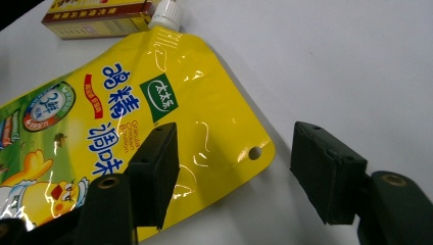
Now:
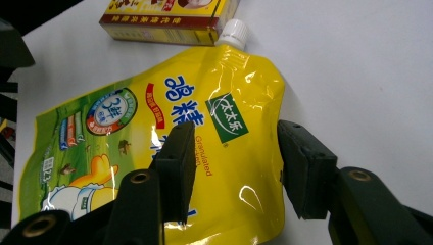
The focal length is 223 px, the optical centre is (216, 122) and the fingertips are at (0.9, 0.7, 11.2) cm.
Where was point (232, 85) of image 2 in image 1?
[166, 65]
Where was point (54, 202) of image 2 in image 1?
out of view
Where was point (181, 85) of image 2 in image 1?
[118, 72]
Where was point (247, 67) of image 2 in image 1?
[180, 46]
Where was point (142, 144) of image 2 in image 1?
[79, 135]
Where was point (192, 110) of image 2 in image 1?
[127, 95]
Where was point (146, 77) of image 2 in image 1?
[84, 68]
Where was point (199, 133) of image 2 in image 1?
[136, 117]
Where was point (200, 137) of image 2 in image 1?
[136, 121]
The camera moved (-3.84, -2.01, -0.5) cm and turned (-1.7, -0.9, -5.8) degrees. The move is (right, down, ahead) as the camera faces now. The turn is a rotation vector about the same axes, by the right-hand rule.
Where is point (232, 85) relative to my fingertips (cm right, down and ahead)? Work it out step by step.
In image 1: (166, 65)
Lens distortion: small
Corrected for the turn = (166, 65) rotated by (1.7, 0.9, 5.8) degrees = (176, 53)
Parallax in x = 176 - 232 = -56 px
Pixels from centre = 176 - 216 = -40 px
Depth = (focal length * move right - pixels from centre * move ahead) / parallax = (223 * (-3.84) - (-40) * (-0.5)) / (-56) = (-856.32 - 20) / (-56) = -876.32 / (-56) = 15.6 cm
Right of the camera = (x - centre x) * depth / focal length = (232 - 216) * 15.6 / 223 = 1.1 cm
Down from the camera = (y - centre y) * depth / focal length = (85 - 122) * 15.6 / 223 = -2.6 cm
From the fingertips = (right, down, depth) - fingertips = (1.1, -2.6, 15.6) - (0.9, 0.7, 11.2) = (0.2, -3.3, 4.4) cm
Between the fingers? no
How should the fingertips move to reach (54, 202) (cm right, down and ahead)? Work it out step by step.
In image 1: out of view, so can't triangulate
Depth: about 14.5 cm
Right of the camera = (x - centre x) * depth / focal length = (54 - 216) * 14.5 / 223 = -10.5 cm
Down from the camera = (y - centre y) * depth / focal length = (202 - 122) * 14.5 / 223 = 5.2 cm
From the fingertips = (right, down, depth) - fingertips = (-10.5, 5.2, 14.5) - (0.9, 0.7, 11.2) = (-11.4, 4.5, 3.3) cm
Between the fingers? no
